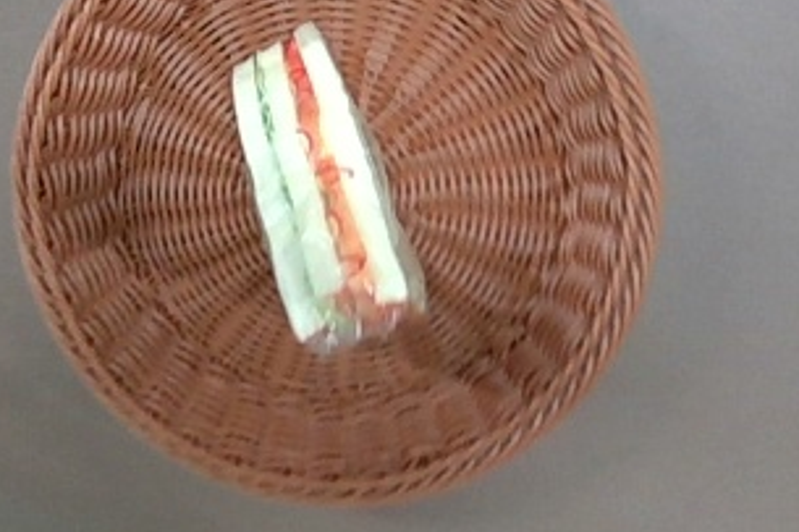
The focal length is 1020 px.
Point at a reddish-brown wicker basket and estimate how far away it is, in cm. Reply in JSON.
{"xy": [488, 66], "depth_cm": 48.0}
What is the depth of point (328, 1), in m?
0.478
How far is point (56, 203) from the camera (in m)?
0.481
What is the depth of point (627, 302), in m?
0.455
